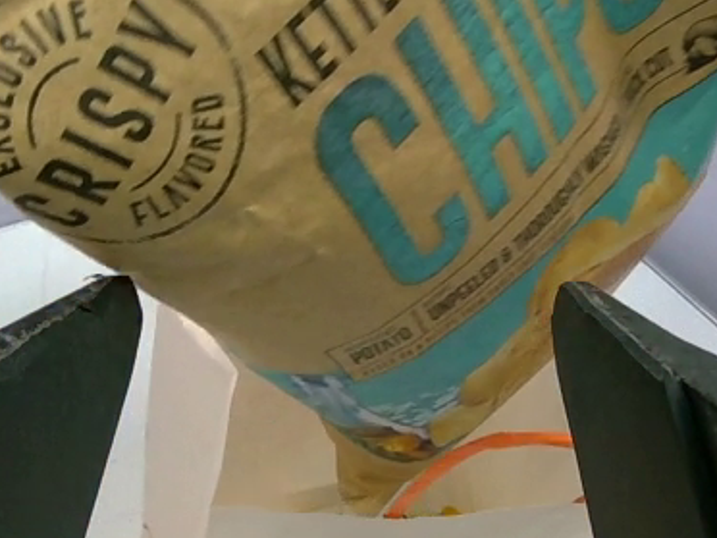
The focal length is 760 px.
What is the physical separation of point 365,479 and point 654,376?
17.1 centimetres

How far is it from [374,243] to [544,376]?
19.8cm

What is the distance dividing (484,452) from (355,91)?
0.642ft

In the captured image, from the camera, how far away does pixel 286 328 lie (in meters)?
0.170

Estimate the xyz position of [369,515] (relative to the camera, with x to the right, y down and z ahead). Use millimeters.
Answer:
(4, 84, 264)

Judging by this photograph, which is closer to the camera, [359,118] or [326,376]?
[359,118]

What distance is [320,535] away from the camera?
269mm

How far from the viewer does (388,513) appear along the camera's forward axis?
0.882 feet

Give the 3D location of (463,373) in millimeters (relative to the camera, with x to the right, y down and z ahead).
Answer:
(28, 27, 201)

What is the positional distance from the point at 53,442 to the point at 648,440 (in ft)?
0.279

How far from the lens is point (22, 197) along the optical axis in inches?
4.87

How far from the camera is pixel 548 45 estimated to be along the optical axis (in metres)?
0.159

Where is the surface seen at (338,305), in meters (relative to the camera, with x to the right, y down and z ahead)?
(-0.004, 0.008, 0.167)

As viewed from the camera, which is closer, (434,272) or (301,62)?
(301,62)

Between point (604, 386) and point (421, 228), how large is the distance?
5.6cm

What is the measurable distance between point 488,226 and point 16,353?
102 millimetres

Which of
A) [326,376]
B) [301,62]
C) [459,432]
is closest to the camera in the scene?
[301,62]

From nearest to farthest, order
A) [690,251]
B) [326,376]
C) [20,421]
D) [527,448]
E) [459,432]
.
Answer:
[20,421]
[326,376]
[459,432]
[527,448]
[690,251]

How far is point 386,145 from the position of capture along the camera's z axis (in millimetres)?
147

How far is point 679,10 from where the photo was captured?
18.1 cm

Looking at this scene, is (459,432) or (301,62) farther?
(459,432)

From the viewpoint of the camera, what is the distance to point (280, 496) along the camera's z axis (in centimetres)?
26.3

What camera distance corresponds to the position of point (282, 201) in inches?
5.58
